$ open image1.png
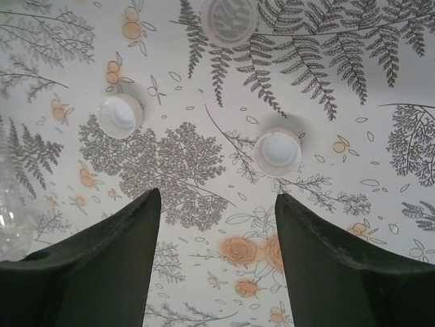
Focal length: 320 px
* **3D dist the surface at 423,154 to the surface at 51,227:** 31.7 cm.
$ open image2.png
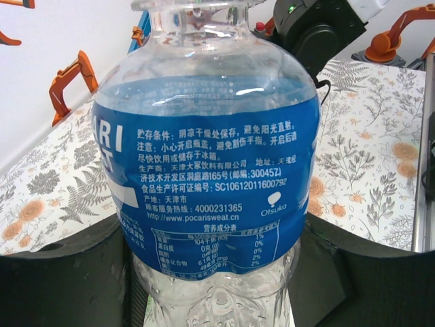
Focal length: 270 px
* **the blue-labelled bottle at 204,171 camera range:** 5.4 cm.
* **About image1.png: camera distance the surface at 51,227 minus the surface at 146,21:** 10.5 cm.
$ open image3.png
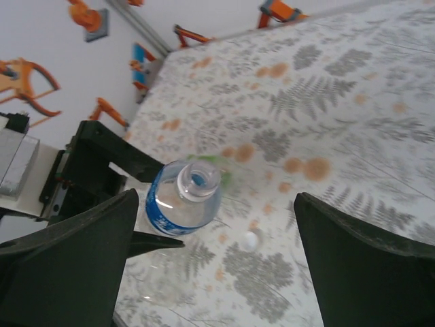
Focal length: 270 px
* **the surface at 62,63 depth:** 75.3 cm.
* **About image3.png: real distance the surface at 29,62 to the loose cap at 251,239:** 72.5 cm.
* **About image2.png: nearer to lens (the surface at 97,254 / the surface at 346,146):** The surface at 97,254.
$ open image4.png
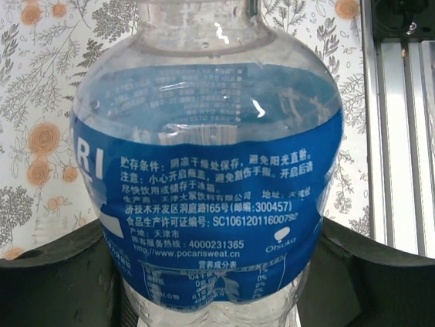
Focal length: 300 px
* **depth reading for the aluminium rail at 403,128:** 32.6 cm.
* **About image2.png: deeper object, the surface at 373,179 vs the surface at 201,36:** The surface at 373,179.
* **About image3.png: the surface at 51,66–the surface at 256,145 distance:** 62.9 cm.
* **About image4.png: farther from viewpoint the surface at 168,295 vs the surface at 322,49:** The surface at 322,49.
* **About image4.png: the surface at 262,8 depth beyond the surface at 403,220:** 5.8 cm.
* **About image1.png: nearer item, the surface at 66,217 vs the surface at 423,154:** The surface at 423,154.
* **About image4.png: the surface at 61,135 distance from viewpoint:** 35.6 cm.
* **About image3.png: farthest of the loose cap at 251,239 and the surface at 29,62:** The surface at 29,62.
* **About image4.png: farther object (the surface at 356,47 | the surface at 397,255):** The surface at 356,47.
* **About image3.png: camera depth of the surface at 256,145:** 50.3 cm.
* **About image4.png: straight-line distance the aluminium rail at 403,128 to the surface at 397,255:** 30.4 cm.
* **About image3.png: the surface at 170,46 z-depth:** 95.4 cm.
